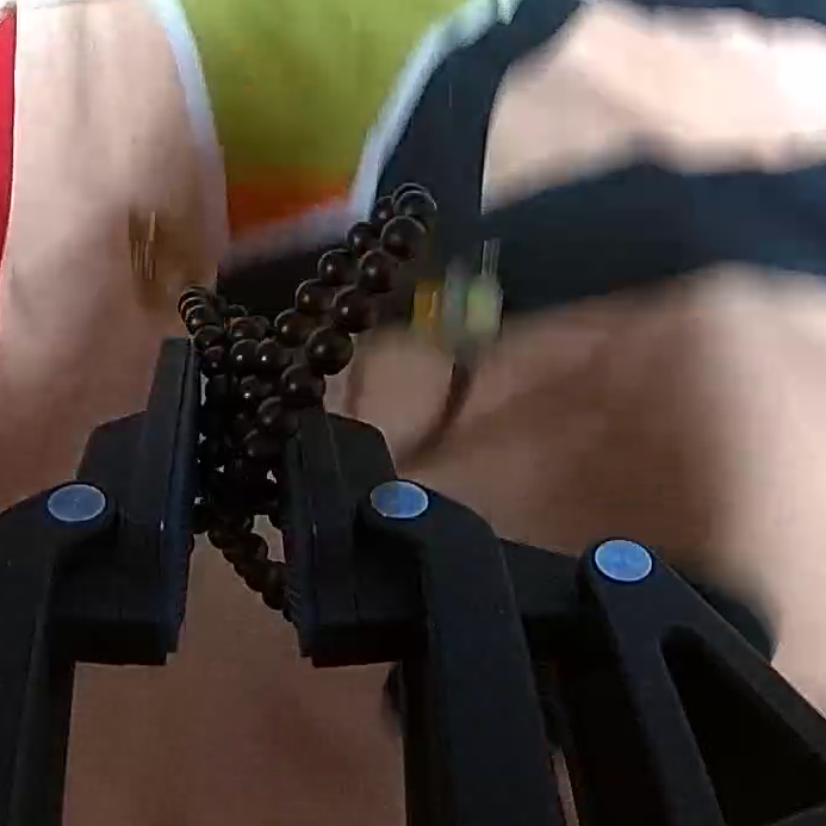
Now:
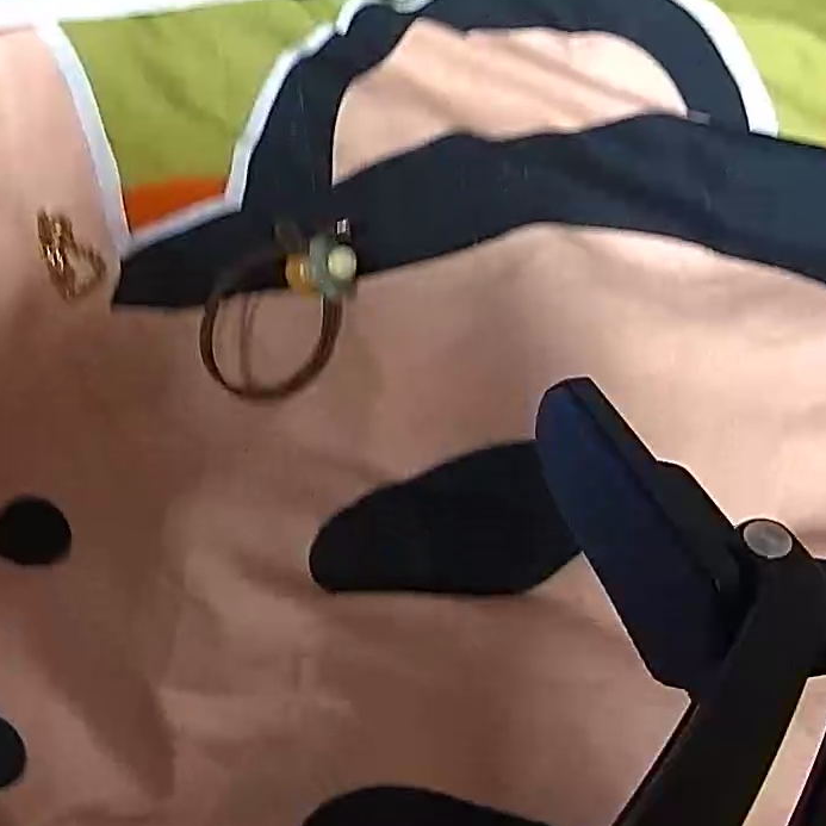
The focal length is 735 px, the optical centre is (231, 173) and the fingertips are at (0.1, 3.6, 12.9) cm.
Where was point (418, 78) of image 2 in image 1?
[594, 80]
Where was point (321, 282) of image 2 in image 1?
[458, 318]
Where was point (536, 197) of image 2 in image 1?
[730, 231]
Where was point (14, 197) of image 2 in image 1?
[104, 186]
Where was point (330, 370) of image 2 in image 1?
[457, 427]
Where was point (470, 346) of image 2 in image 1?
[632, 417]
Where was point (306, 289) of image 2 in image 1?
[438, 325]
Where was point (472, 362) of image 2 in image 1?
[633, 439]
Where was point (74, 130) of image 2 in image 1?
[178, 112]
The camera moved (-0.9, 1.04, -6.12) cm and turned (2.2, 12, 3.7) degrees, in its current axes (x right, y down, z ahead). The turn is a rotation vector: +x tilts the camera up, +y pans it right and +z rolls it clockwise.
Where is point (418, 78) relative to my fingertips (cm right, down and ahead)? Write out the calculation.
Match in image 1: (594, 80)
Lens distortion: too large to triangulate
Depth ≈ 32.1 cm
Right of the camera ≈ 8.4 cm
Down from the camera ≈ -4.3 cm
From the fingertips = (right, down, depth) − fingertips = (8.4, -4.3, 32.1) − (0.1, 3.6, 12.9) = (8.3, -7.9, 19.2) cm
Would the fingertips close on that exact spot? no
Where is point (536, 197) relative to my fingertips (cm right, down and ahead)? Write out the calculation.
Match in image 1: (730, 231)
Lens distortion: too large to triangulate
Depth ≈ 27.5 cm
Right of the camera ≈ 12.2 cm
Down from the camera ≈ 0.9 cm
From the fingertips = (right, down, depth) − fingertips = (12.2, 0.9, 27.5) − (0.1, 3.6, 12.9) = (12.1, -2.7, 14.6) cm
Would the fingertips close on that exact spot? no
